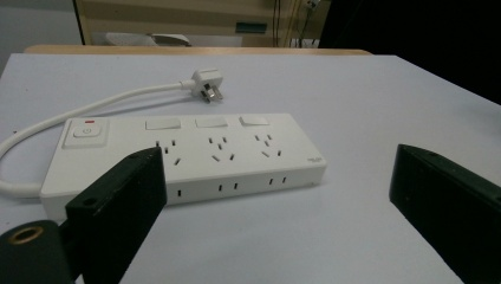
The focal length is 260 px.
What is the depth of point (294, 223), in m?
0.204
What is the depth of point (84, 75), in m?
0.322
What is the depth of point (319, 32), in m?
1.793
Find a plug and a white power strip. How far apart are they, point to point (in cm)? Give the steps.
Plug: at (207, 77), depth ≈ 30.8 cm
White power strip: at (235, 155), depth ≈ 21.8 cm
Offset across the image ≈ 9.7 cm
Depth offset = 30.8 - 21.8 = 9.0 cm
Straight-line distance = √(offset across the image² + depth offset²) = √(9.7² + 9.0²) = 13.2 cm
